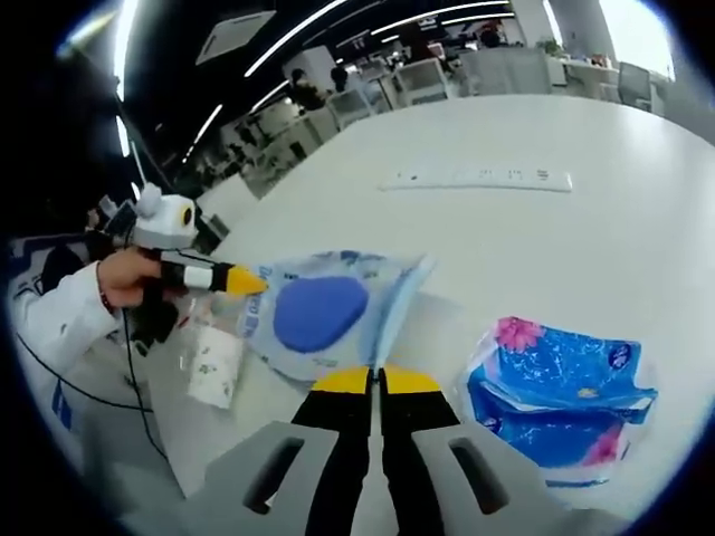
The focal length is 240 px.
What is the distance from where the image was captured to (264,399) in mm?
192

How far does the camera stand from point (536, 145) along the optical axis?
0.290m

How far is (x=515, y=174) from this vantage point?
263mm

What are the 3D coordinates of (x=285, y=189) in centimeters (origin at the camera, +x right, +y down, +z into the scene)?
(-23.9, -20.3, 61.8)

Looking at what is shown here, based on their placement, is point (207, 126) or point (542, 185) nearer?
point (542, 185)

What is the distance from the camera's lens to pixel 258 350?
0.663 feet

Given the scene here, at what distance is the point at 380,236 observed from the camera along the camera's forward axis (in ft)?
0.947

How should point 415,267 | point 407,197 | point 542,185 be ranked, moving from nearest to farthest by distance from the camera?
point 415,267
point 542,185
point 407,197

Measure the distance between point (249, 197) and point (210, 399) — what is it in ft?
6.682

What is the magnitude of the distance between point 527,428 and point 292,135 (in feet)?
15.645

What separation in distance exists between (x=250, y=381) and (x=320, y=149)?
815mm

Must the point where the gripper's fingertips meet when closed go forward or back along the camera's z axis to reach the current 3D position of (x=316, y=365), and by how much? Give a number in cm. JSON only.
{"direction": "forward", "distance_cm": 3.9}

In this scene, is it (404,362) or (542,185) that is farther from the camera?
(542,185)

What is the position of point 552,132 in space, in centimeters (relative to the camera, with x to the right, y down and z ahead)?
(35.2, -24.9, 30.1)

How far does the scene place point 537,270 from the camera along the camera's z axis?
16.9cm

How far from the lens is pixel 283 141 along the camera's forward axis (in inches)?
164.82

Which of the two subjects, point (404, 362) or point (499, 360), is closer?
point (499, 360)

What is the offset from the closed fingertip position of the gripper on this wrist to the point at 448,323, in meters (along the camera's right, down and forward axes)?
(0.052, -0.005, 0.050)

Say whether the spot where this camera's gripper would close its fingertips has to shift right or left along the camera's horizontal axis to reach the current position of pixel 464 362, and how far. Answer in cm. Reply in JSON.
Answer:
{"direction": "right", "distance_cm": 5.7}

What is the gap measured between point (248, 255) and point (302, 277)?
0.255 meters

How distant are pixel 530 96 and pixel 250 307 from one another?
899 millimetres

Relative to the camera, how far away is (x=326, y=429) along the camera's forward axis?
5.9cm

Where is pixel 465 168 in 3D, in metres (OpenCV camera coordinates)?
(0.145, -0.142, 0.320)

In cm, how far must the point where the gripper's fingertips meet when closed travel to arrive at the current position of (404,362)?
5.1

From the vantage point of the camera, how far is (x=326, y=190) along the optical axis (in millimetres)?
467

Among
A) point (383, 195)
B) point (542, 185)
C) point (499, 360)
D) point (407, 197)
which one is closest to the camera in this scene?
point (499, 360)

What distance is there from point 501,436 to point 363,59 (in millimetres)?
3782
